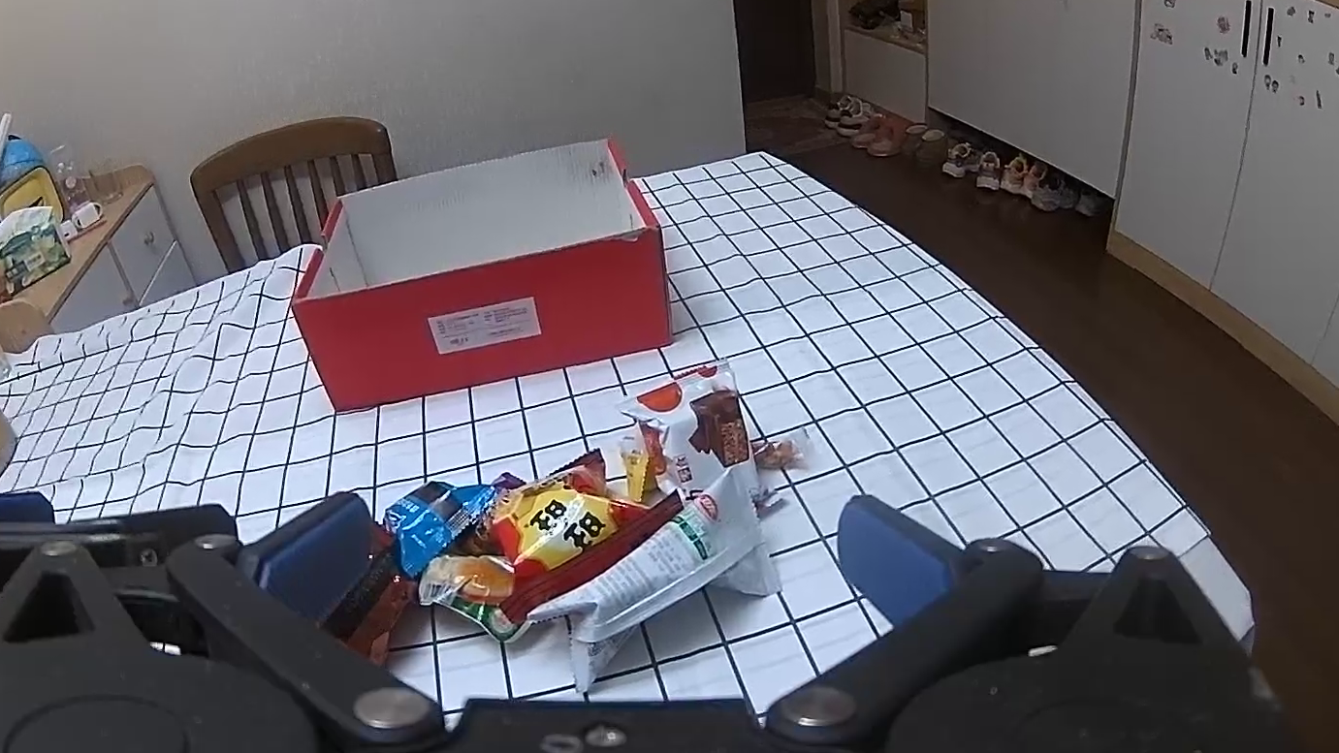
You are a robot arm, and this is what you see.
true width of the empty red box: 27 cm
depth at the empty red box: 52 cm
